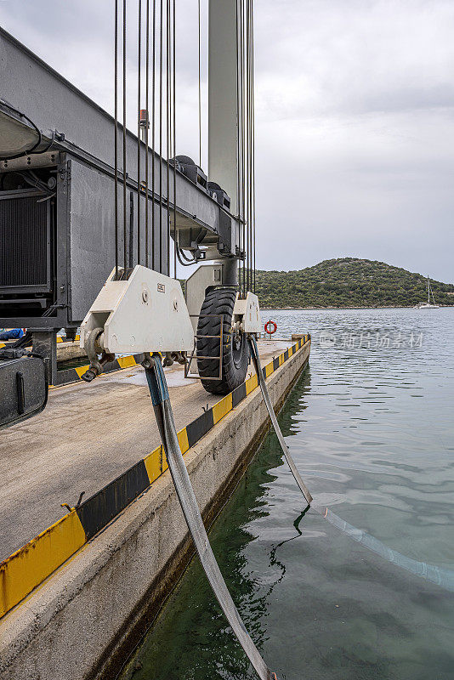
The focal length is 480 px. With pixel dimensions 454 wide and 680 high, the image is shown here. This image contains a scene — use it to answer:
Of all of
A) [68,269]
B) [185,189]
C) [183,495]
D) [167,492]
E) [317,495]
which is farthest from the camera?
[185,189]

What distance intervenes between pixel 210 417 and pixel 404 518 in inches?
73.5

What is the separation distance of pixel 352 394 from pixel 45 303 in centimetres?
726

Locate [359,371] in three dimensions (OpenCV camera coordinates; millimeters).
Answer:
(3715, 872, 13500)

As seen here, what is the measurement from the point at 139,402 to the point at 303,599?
306 cm

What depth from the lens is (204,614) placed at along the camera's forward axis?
2795 millimetres

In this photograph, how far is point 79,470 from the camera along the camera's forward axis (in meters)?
3.23

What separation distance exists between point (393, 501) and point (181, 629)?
2552 mm

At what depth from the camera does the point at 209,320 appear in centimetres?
547

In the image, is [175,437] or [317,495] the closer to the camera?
[175,437]

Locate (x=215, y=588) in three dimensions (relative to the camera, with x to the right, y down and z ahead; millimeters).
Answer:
(-54, 1160, 2240)

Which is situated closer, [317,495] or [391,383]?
[317,495]

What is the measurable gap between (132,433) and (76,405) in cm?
140

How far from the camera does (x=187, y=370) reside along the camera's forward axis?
6199 mm

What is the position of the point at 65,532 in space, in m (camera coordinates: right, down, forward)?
(-0.69, 0.82, 2.05)

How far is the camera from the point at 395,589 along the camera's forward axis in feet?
10.0

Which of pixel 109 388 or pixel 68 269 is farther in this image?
pixel 109 388

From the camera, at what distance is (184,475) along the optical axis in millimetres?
2301

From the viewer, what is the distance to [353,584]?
3107 millimetres

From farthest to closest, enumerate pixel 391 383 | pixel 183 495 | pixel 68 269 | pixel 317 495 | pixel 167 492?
pixel 391 383, pixel 317 495, pixel 68 269, pixel 167 492, pixel 183 495

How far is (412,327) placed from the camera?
39.1 metres

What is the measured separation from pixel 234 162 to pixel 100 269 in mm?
5057

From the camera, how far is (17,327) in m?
4.07
